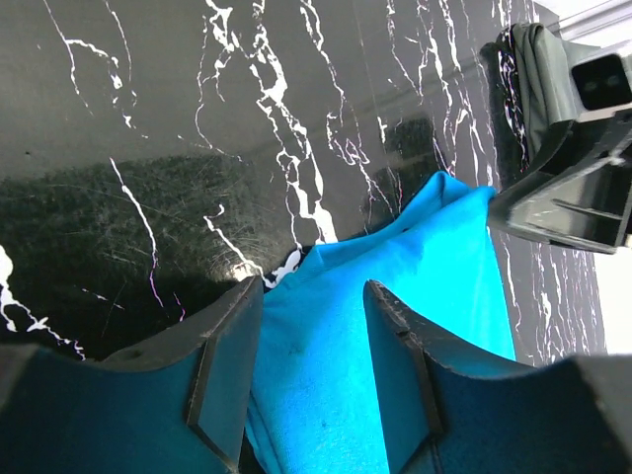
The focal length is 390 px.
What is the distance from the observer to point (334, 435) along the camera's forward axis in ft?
0.479

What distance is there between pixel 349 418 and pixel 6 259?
0.421 feet

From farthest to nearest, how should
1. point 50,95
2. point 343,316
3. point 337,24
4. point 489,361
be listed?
point 337,24 → point 343,316 → point 50,95 → point 489,361

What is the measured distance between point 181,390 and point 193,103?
12.2 cm

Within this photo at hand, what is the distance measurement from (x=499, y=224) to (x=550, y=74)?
0.233 meters

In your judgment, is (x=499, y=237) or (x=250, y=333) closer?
(x=250, y=333)

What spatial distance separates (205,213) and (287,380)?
2.81 inches

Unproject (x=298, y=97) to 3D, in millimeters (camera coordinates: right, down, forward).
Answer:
(-9, -72, 192)

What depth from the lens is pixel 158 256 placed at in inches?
5.48

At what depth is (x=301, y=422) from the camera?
0.138m

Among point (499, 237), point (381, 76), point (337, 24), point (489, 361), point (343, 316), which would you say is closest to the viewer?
point (489, 361)

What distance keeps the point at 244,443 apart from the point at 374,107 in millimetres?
194

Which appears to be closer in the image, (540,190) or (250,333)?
(250,333)

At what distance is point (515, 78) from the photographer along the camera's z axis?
1.365ft

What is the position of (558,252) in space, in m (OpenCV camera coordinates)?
(0.305, 0.015, 0.483)

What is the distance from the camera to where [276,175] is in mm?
179

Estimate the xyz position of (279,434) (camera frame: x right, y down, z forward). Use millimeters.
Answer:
(-13, 68, 134)

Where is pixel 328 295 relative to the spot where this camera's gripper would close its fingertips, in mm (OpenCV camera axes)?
(6, 3, 10)

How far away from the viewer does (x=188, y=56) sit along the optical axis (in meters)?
0.152

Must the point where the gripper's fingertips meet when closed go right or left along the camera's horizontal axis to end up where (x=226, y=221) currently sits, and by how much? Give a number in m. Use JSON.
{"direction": "left", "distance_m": 0.036}

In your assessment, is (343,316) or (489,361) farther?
(343,316)

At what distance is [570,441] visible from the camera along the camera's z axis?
0.037 m

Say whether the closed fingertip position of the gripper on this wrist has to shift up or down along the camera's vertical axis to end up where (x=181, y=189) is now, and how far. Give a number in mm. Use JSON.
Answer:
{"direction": "up", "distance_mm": 39}

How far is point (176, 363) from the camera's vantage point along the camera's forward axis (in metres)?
0.065

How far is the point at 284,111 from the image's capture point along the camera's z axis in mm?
185

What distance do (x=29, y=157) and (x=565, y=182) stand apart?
0.946 ft

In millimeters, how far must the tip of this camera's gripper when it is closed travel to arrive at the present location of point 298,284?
21
